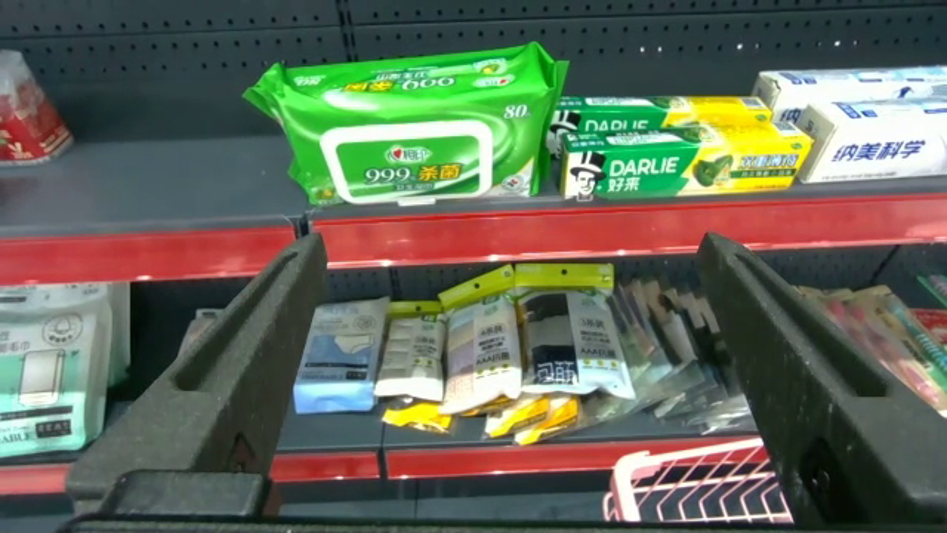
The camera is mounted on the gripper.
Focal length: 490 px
Measured across, the green wipes pack @ (x=412, y=131) comes to 10.4 centimeters.
The actual length of the green wipes pack @ (x=412, y=131) is close to 17.9 centimeters.
The pink basket @ (x=708, y=483) sits 79.9 centimeters from the camera.
Relative to the camera, the white-green pack @ (x=56, y=317) sits at a depth of 71.7 centimeters.
Seen from the camera, the green wipes pack @ (x=412, y=131) lies at a depth of 32.3 centimeters.
